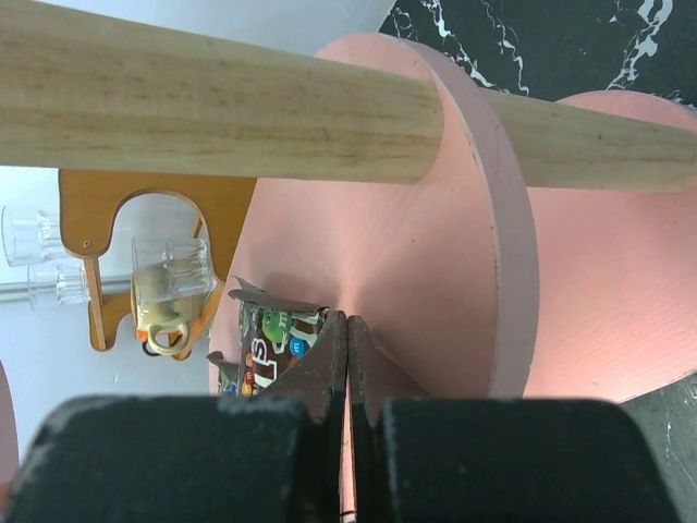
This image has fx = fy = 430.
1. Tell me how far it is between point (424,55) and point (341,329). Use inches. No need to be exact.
3 inches
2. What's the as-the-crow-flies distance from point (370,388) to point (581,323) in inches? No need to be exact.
9 inches
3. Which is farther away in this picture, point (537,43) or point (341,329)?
point (537,43)
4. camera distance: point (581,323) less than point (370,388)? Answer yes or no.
no
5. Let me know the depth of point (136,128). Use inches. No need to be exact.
3 inches
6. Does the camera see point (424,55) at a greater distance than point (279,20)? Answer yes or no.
no
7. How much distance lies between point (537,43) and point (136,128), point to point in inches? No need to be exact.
12 inches
